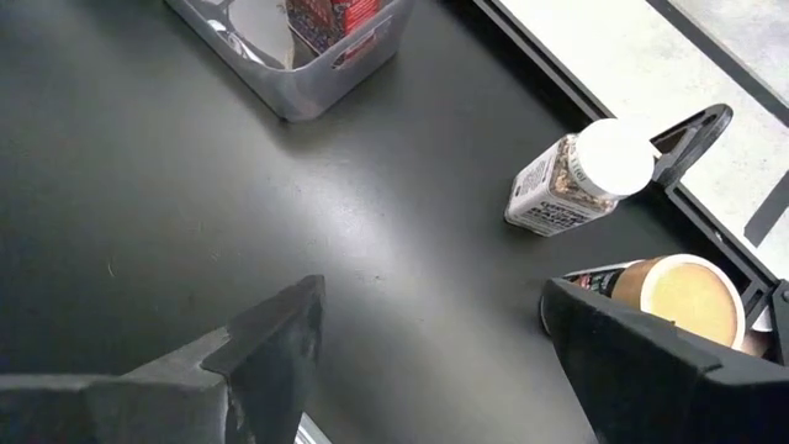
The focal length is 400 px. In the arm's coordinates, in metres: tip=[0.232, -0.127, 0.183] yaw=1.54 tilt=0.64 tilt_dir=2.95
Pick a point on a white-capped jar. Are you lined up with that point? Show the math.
White-capped jar: at (580, 179)
Spot straight below the gripper: (382, 321)
Error right in the picture ≈ 0.102 m
Error up in the picture ≈ 0.073 m
Picture right, in the arm's axes = (cos(yaw), sin(yaw)) = (cos(1.54), sin(1.54)) = (0.031, 1.000)
Picture up, in the arm's axes = (-sin(yaw), cos(yaw)) = (-1.000, 0.031)
Move = error right * picture right + error up * picture up = 0.102 * (0.031, 1.000) + 0.073 * (-1.000, 0.031) = (-0.070, 0.104) m
Target = tip + move = (0.232, -0.127) + (-0.070, 0.104) = (0.162, -0.023) m
Length of the move = sqrt((-0.070)^2 + 0.104^2) = 0.125 m
Lined up (within 0.02 m)? 0.125 >= 0.02, so no
